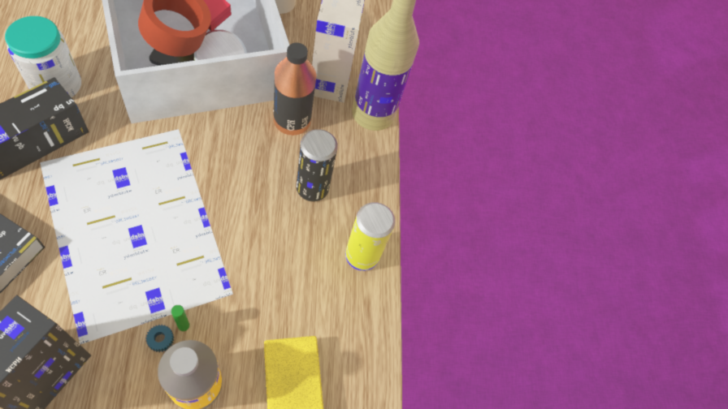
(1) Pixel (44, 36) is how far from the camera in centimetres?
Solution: About 88.1 cm from the camera.
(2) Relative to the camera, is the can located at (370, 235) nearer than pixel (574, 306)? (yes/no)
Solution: yes
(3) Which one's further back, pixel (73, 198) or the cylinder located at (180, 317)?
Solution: I think pixel (73, 198).
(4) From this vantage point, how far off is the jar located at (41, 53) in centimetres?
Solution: The camera is 87.3 cm from the jar located at (41, 53).
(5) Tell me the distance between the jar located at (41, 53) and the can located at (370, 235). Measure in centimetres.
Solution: Roughly 54.4 cm.
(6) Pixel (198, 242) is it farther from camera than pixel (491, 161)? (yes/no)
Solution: no
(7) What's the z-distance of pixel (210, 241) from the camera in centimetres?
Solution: 90.6 cm, roughly.
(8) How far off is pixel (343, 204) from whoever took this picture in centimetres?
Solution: 96.8 cm, roughly.
